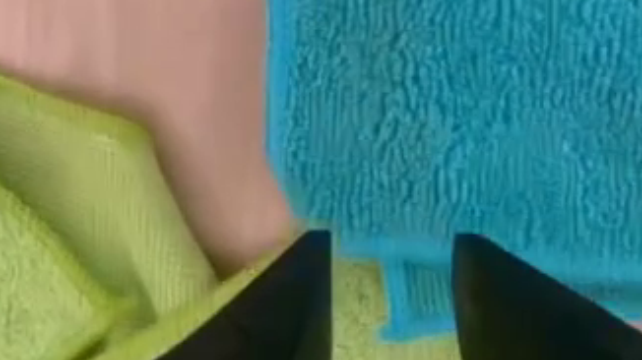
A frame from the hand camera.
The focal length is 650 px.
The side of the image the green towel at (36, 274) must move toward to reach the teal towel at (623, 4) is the right.
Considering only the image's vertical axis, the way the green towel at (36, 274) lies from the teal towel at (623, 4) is down.
